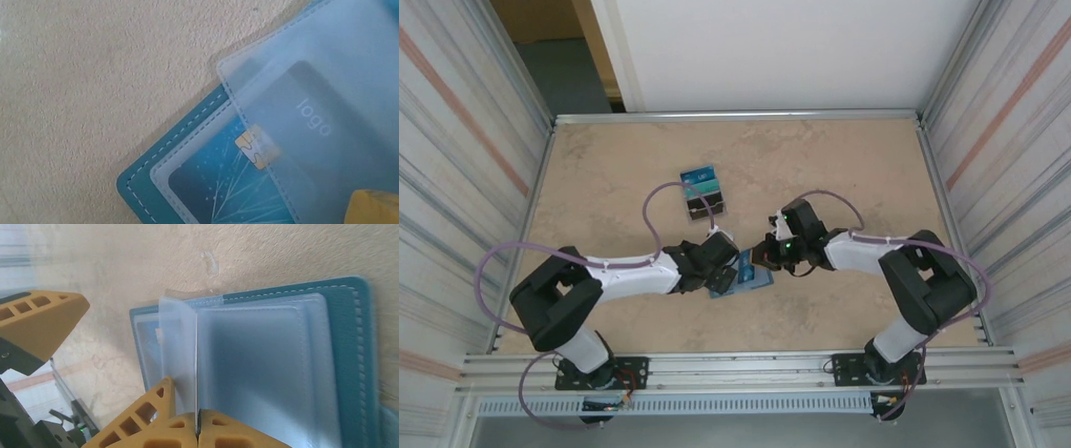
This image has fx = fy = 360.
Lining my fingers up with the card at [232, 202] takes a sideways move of 1.9 centimeters right.
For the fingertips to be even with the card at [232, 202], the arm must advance 0.9 centimeters.
